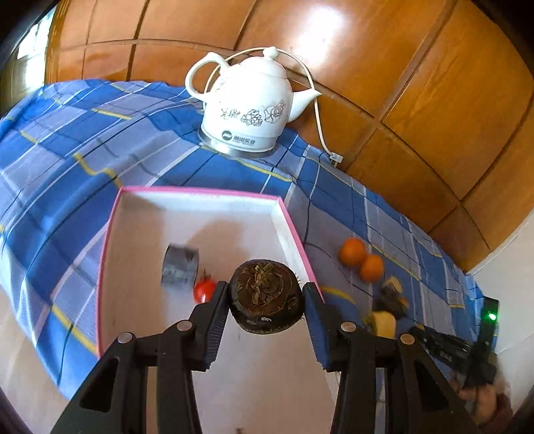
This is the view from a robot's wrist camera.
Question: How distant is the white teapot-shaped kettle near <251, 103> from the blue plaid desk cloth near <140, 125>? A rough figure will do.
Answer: 20 centimeters.

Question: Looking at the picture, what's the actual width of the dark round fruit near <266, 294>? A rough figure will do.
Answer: 4 centimeters.

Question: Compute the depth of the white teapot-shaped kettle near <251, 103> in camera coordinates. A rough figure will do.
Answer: 26 centimeters.

